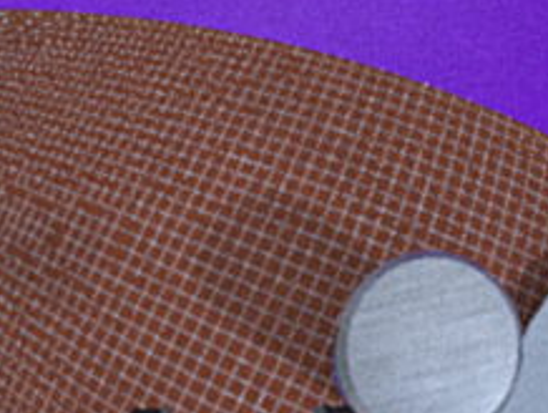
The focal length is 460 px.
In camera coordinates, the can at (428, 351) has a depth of 6.0 in.
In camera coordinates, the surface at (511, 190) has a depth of 11.1 in.
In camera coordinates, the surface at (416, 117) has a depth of 12.2 in.
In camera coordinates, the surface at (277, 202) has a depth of 11.8 in.
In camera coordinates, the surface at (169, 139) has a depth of 12.9 in.
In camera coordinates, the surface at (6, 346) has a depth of 11.2 in.
